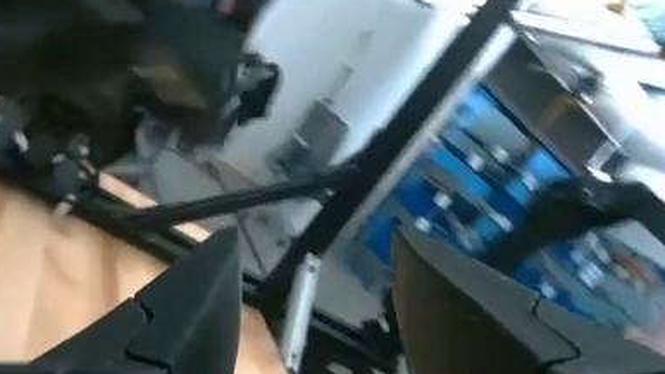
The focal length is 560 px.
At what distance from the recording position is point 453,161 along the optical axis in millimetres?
5207

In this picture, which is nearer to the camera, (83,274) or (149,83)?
(149,83)

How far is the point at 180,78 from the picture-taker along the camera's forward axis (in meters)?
0.197

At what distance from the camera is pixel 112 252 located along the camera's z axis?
61.9cm

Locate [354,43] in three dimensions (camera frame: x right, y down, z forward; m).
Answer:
(0.168, -1.177, 4.585)

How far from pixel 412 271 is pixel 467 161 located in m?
5.266

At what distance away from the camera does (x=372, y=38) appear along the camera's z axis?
4618mm

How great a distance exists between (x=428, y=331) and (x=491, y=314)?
0.79 inches

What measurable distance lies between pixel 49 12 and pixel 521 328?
0.186 meters

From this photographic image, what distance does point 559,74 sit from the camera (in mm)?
5200

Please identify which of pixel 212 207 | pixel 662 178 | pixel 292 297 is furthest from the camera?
pixel 662 178

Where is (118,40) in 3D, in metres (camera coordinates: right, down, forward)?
(-0.075, -0.051, 0.185)

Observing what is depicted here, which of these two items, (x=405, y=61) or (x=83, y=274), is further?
(x=405, y=61)

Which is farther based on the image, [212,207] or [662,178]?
[662,178]

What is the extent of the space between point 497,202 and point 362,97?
1598mm

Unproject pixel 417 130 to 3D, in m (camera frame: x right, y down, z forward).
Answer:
(0.109, -0.075, 0.742)

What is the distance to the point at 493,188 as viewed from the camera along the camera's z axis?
17.138 feet

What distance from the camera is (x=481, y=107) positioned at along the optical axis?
5.235m

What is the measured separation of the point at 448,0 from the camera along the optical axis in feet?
15.248

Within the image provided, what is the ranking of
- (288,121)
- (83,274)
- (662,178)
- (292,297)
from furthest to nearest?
(662,178), (288,121), (292,297), (83,274)

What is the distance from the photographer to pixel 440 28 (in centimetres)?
471.0

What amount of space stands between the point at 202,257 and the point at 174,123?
143 mm

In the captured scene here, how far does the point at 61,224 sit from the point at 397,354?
560 millimetres
